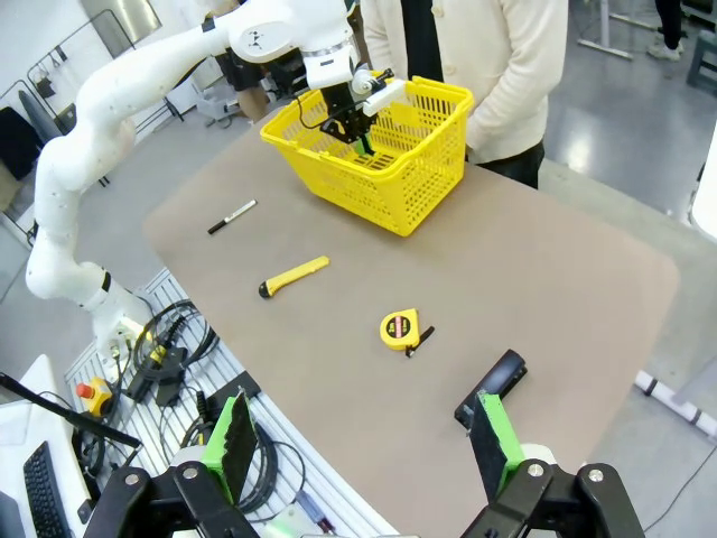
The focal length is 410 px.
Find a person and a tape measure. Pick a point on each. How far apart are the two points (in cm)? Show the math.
Person: pixel (493, 57), depth ≈ 68.6 cm
Tape measure: pixel (400, 327), depth ≈ 61.2 cm
Offset in the image plane ≈ 54.6 cm
Depth offset = 68.6 - 61.2 = 7.4 cm
Distance = √(offset in the image plane² + depth offset²) = √(54.6² + 7.4²) = 55.1 cm
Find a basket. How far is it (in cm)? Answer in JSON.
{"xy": [392, 185], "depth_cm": 59.5}
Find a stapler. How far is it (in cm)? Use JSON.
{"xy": [501, 373], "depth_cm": 49.1}
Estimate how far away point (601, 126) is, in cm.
203.4
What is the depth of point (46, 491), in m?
0.693
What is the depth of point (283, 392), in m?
0.627
